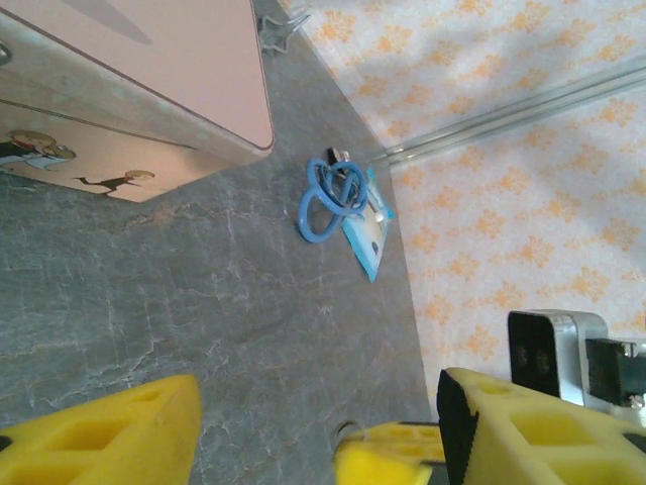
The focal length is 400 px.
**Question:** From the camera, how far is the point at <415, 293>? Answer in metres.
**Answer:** Somewhere near 0.778 metres.

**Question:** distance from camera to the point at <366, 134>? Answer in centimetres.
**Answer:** 71.0 centimetres, roughly.

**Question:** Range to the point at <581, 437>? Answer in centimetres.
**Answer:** Somewhere near 6.4 centimetres.

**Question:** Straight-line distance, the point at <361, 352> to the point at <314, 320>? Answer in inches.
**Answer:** That's roughly 4.4 inches.

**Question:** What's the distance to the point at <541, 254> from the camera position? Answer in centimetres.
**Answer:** About 69.1 centimetres from the camera.

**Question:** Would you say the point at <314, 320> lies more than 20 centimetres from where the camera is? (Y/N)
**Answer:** Y.

